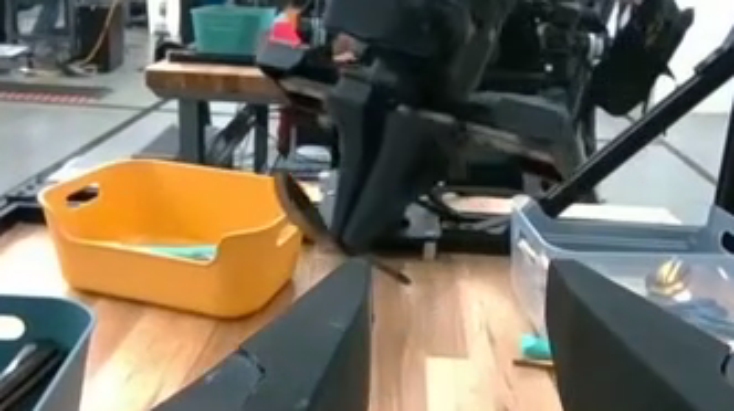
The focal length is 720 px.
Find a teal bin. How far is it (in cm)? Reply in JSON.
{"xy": [228, 29], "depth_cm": 193.0}
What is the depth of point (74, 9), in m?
5.210
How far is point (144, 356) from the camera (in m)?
0.508
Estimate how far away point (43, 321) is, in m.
0.413
